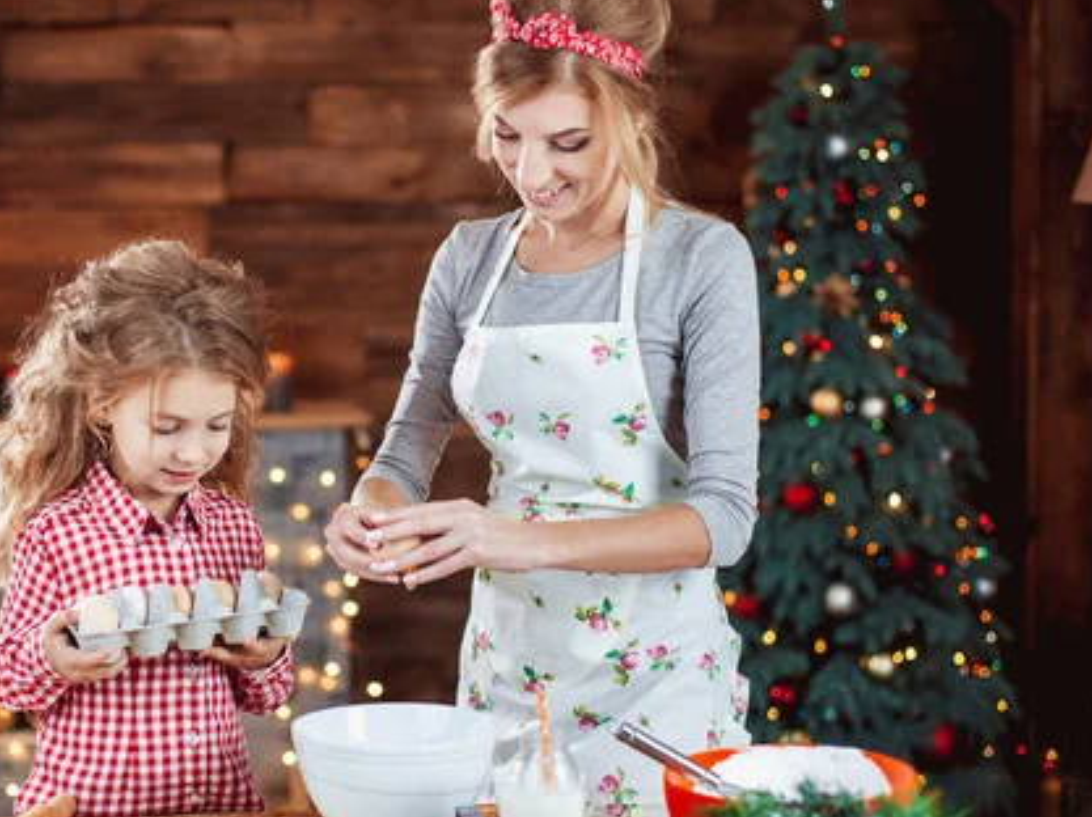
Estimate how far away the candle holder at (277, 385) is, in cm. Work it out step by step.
Endpoints: (281, 351), (277, 412)
True size ≈ 14.9 cm
Size in pixels = √((281 - 277)² + (412 - 351)²) = 61 px
Focal length ≈ 1930 px
Depth = focal length · true size / size in pixels = 1930 · 14.9 / 61 = 471.4 cm
